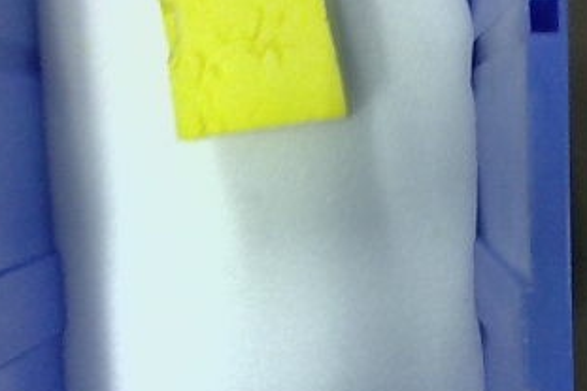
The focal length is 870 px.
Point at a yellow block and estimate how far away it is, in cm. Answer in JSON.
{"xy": [255, 65], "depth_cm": 29.3}
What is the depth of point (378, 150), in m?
0.35
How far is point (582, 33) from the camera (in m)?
0.38
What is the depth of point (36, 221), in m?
0.34
